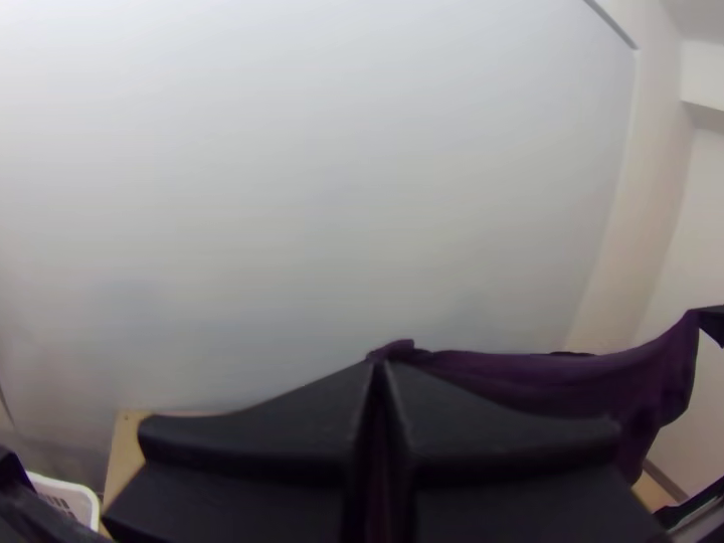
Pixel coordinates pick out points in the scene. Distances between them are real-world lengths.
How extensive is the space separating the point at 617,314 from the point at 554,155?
991 millimetres

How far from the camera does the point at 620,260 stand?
114.3 centimetres

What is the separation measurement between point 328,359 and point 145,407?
45.2cm

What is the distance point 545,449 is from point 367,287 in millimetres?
698

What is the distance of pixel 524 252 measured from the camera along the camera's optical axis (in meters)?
0.882

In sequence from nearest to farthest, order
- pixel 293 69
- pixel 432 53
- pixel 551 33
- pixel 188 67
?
pixel 188 67 < pixel 293 69 < pixel 432 53 < pixel 551 33

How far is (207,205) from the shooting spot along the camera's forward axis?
553mm

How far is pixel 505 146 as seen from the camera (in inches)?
28.73

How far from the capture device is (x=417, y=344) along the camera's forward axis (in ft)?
2.796

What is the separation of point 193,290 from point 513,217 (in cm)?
75.6

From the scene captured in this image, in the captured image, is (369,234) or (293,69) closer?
(293,69)

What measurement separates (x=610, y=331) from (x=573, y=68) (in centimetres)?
121.2

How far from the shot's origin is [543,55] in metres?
0.668

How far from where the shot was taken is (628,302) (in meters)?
1.321

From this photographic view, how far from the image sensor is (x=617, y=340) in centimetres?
141.1

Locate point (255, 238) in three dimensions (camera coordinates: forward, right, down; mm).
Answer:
(609, -193, -60)

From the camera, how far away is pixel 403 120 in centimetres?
62.3

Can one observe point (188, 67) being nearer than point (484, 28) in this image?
Yes

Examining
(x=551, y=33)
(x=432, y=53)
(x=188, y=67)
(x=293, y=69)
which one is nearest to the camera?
(x=188, y=67)

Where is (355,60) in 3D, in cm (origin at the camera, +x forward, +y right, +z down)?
(54.4, -1.5, -38.0)

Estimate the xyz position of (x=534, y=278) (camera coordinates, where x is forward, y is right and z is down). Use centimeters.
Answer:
(93.8, 50.9, 1.8)

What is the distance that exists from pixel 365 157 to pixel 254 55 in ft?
0.916

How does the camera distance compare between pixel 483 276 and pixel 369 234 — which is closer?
pixel 369 234
